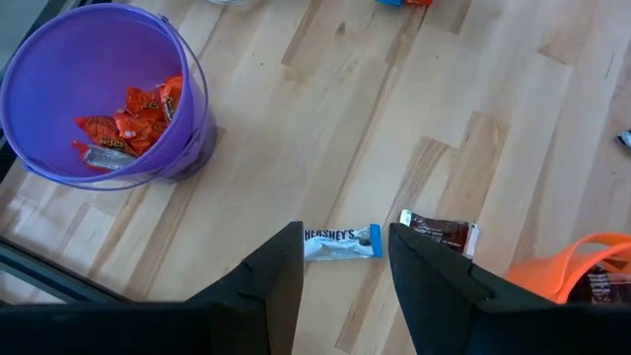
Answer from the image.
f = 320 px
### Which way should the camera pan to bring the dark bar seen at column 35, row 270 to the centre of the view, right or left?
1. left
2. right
1

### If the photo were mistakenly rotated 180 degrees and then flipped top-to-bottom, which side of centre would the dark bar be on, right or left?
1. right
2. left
1

